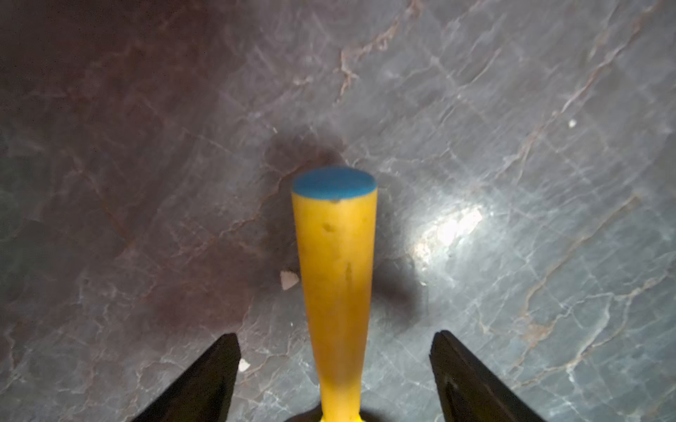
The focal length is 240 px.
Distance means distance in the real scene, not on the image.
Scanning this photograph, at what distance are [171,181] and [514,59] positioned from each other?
5.33 inches

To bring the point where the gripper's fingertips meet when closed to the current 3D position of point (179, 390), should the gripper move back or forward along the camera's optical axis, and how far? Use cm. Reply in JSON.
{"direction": "back", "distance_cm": 3.0}

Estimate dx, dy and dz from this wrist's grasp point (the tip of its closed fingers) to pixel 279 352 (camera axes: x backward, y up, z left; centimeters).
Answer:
(-1.7, -1.3, 2.7)

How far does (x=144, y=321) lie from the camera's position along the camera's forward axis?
10.8 centimetres

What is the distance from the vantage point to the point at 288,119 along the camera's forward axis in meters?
0.09

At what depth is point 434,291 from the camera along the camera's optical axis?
0.346 ft

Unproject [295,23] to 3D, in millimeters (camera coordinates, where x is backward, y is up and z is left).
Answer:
(-82, 60, 14)

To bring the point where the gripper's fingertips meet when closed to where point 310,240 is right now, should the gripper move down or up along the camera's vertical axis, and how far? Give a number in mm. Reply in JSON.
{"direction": "up", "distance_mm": 42}

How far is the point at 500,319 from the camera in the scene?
10.9cm

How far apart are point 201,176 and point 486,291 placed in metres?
0.13

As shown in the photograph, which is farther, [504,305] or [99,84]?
[504,305]

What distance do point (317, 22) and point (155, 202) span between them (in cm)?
8.9

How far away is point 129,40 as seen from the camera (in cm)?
8.3

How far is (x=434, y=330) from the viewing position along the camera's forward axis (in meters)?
0.11

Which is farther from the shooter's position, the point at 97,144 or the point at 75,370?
the point at 75,370

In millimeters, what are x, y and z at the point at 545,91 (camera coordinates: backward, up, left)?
(-87, 40, -78)

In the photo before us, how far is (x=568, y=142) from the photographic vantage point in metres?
0.09

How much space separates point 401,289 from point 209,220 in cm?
8.6

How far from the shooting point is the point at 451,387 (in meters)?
0.08

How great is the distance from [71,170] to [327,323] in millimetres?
113

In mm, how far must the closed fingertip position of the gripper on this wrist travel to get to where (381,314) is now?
25

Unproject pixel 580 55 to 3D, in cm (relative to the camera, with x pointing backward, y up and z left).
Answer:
(-8.5, 5.2, -8.8)

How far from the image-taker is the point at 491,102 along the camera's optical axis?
0.289 feet

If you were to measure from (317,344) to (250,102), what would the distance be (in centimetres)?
8.6
